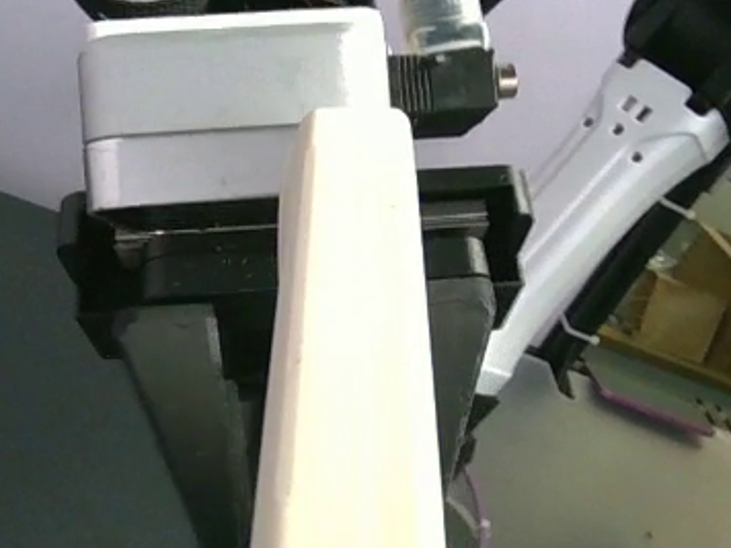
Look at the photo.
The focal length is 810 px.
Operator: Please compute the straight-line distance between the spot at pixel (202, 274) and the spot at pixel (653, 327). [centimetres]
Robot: Measured point to point, the spot at pixel (202, 274) and the spot at pixel (653, 327) are 287.8 cm apart.
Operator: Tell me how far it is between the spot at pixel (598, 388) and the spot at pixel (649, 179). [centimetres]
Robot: The vector from the spot at pixel (598, 388) to the spot at pixel (649, 179) has a length of 45.2 cm.
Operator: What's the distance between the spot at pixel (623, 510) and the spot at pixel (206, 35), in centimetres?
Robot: The direct distance between the spot at pixel (623, 510) and the spot at pixel (206, 35) works out to 66.5 cm.
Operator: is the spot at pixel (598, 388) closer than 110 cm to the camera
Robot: yes
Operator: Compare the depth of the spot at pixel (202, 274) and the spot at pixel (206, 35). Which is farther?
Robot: Comparing the spot at pixel (206, 35) and the spot at pixel (202, 274), the more distant object is the spot at pixel (202, 274).
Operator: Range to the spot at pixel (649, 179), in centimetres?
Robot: The range from the camera to the spot at pixel (649, 179) is 42.4 cm.
